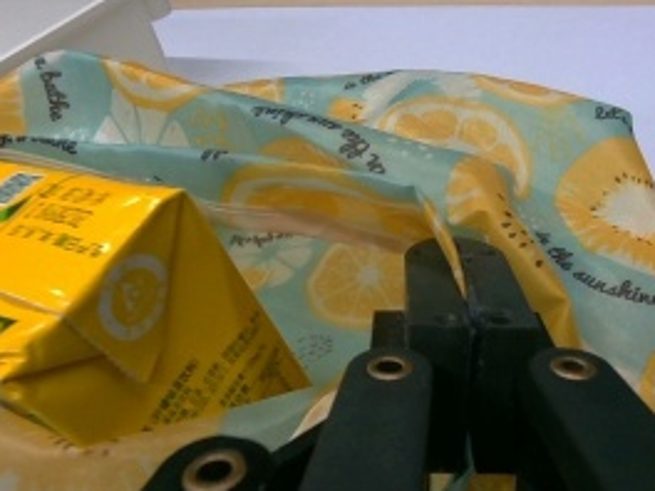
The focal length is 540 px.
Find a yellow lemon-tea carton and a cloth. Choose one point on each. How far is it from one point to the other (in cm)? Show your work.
Yellow lemon-tea carton: at (65, 296), depth: about 7.9 cm
Cloth: at (502, 179), depth: about 13.7 cm
Gap across the image: about 7.9 cm
Depth gap = 13.7 - 7.9 = 5.8 cm
Total distance = sqrt(gap across the image^2 + depth gap^2) = sqrt(7.9^2 + 5.8^2) = 9.8 cm
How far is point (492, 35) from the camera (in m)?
0.339
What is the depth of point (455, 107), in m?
0.170
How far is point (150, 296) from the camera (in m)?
0.090
